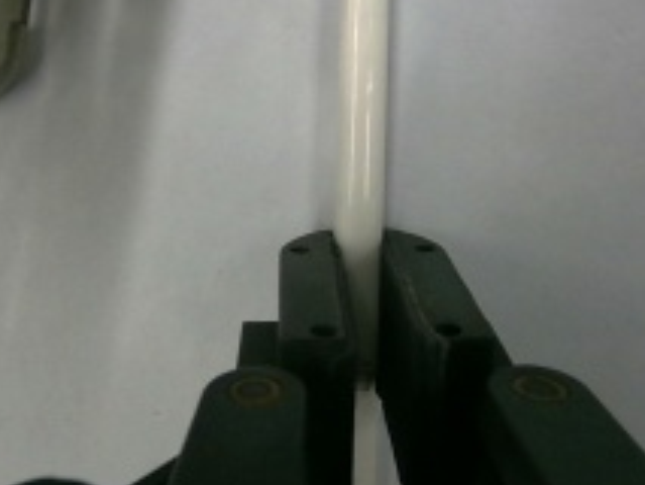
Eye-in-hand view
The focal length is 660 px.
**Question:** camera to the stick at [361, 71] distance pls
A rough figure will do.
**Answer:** about 10 centimetres

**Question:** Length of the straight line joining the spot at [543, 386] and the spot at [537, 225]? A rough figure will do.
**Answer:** about 4 centimetres

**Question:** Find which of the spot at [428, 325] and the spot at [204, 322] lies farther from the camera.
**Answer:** the spot at [204, 322]

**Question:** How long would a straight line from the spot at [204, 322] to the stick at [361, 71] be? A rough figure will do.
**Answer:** about 5 centimetres

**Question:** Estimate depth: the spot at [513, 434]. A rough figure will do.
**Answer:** about 6 centimetres

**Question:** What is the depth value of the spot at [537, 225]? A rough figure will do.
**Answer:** about 11 centimetres

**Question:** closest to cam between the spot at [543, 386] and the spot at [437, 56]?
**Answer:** the spot at [543, 386]

